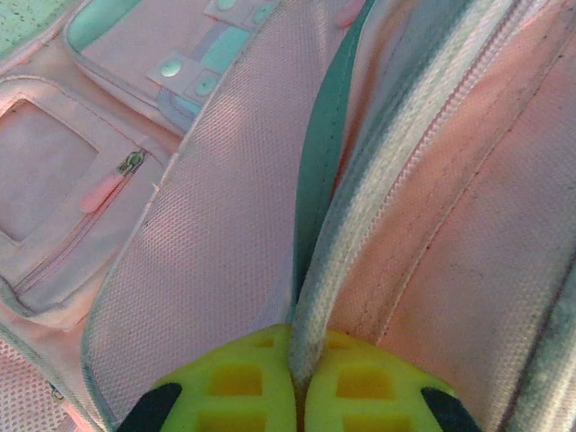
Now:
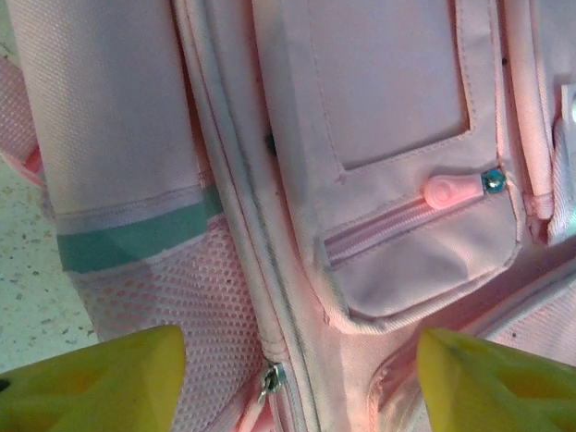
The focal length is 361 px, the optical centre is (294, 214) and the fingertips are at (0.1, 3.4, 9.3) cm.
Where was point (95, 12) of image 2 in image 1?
out of view
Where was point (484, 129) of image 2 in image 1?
[109, 143]
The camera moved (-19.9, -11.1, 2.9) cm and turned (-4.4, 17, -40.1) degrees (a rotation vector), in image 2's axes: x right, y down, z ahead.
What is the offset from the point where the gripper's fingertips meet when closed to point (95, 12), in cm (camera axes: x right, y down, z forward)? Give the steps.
Match in image 1: out of view, so can't triangulate
Depth ≈ 8.9 cm
Right of the camera = (x - centre x) × depth / focal length = (95 - 294) × 8.9 / 361 = -4.9 cm
Down from the camera = (y - centre y) × depth / focal length = (12 - 214) × 8.9 / 361 = -5.0 cm
From the fingertips = (right, down, depth) - fingertips = (-4.9, -5.0, 8.9) - (0.1, 3.4, 9.3) = (-5.0, -8.4, -0.4) cm
Between the fingers? no
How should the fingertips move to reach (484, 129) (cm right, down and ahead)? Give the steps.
Match in image 1: (109, 143)
Lens distortion: small
Corrected for the turn = (109, 143) rotated by (4.4, -17, 40.1) degrees = (77, -70)
Disparity in x = 77 - 484 = -407 px
Pixels from centre = 77 - 294 = -217 px
Depth = (focal length × move right - pixels from centre × move ahead) / disparity = (361 × (-19.9) - (-217) × 2.9) / (-407) = (-7183.9 - (-629.3)) / (-407) = -6554.6 / (-407) = 16.1 cm
Right of the camera = (x - centre x) × depth / focal length = (484 - 294) × 16.1 / 361 = 8.5 cm
Down from the camera = (y - centre y) × depth / focal length = (129 - 214) × 16.1 / 361 = -3.8 cm
From the fingertips = (right, down, depth) - fingertips = (8.5, -3.8, 16.1) - (0.1, 3.4, 9.3) = (8.4, -7.2, 6.8) cm
Between the fingers? no
